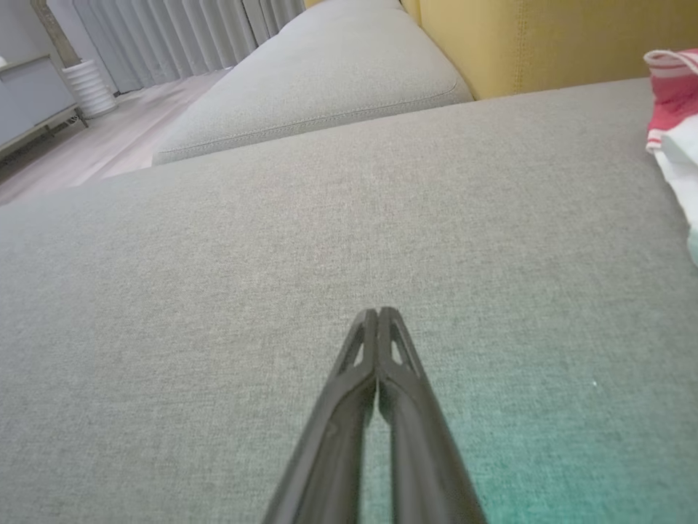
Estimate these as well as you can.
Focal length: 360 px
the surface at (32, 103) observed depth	2.411 m
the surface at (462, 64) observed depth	0.672 m
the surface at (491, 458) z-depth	0.109 m
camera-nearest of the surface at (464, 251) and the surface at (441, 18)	The surface at (464, 251)
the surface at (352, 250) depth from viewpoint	0.194 m
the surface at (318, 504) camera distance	0.053 m
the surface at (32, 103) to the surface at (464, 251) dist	3.207 m
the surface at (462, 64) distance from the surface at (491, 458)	0.726 m
